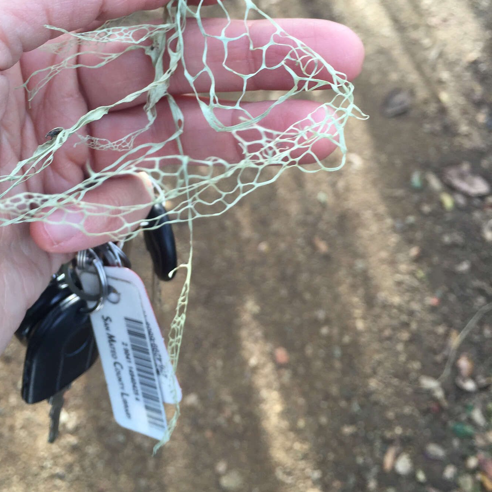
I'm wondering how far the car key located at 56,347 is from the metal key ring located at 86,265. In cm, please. 3.0 centimetres
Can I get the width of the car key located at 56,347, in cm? 2.7 centimetres
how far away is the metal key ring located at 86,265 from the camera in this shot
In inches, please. 9.8 inches
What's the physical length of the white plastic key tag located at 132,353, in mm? 57 millimetres
